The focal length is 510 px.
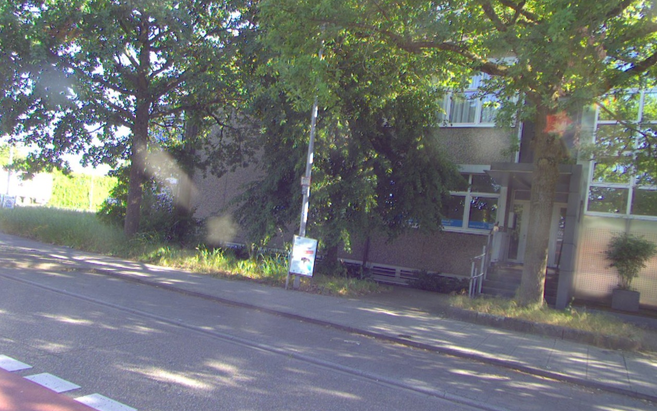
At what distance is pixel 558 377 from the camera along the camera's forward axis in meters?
7.20

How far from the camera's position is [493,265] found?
55.7 feet

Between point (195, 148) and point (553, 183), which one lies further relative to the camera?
point (195, 148)

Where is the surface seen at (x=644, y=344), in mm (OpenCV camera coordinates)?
(5923, 2533, 10143)

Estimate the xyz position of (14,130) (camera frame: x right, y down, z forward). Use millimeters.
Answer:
(-12105, -2810, 18989)

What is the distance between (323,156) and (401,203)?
3032mm

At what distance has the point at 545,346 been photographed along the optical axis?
9067 millimetres

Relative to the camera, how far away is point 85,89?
14508mm

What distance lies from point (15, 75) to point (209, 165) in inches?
315

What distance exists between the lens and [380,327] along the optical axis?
8931mm

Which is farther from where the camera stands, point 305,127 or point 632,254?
point 632,254

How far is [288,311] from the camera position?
929 centimetres

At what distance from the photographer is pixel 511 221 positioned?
737 inches

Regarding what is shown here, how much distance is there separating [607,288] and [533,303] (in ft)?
26.2

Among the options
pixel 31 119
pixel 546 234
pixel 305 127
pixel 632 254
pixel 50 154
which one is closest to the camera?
pixel 546 234

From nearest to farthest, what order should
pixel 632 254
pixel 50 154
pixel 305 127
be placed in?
pixel 305 127, pixel 632 254, pixel 50 154

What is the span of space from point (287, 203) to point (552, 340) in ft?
26.2

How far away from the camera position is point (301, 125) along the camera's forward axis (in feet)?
45.1

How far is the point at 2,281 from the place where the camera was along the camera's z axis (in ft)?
30.2

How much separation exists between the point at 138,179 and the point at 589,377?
13440 mm

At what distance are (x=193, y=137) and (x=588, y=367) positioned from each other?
16.8 meters

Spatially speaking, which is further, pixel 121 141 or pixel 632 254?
pixel 121 141

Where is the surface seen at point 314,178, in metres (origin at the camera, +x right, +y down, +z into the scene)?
(-0.38, -0.69, 13.74)
